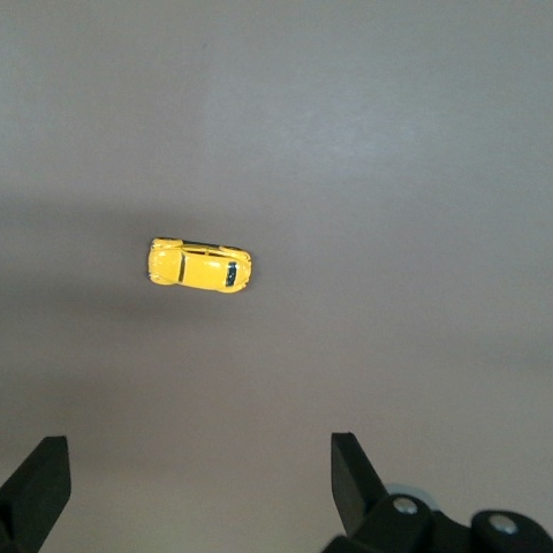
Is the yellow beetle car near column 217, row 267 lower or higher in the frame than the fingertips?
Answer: Higher
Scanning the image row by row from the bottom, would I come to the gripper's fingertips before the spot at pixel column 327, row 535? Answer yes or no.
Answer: No
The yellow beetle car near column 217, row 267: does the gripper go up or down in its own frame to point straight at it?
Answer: Up
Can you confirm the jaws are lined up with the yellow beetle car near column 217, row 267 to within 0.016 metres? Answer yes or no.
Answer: No
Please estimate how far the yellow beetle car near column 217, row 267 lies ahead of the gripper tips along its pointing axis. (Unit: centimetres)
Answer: 27.6 centimetres
